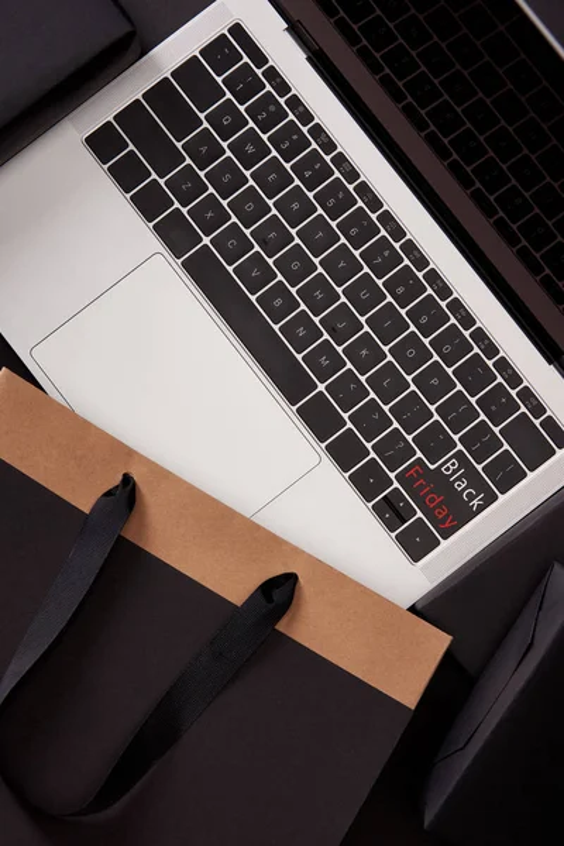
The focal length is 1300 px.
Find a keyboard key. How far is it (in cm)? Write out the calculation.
Position in the image: (248, 325)
Opposite edges: (192, 253), (305, 398)
Size in the image = √((305 - 192)² + (398 - 253)²) = 184 px
True size ≈ 9.3 cm
Distance = focal length · true size / size in the image = 1300 · 9.3 / 184 = 65.7 cm
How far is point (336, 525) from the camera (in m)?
0.65
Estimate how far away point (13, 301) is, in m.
0.67
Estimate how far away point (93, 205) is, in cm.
66.6
